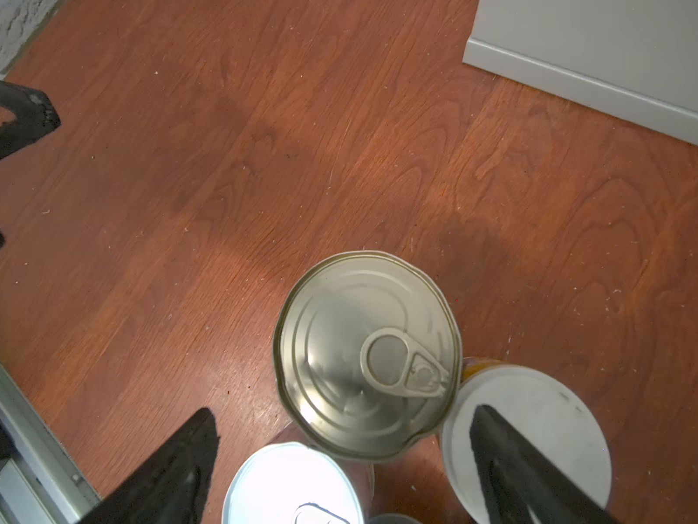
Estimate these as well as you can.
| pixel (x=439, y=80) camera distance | 25.3 cm. |
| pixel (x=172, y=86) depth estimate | 30.3 cm. |
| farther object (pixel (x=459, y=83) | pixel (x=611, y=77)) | Pixel (x=459, y=83). |
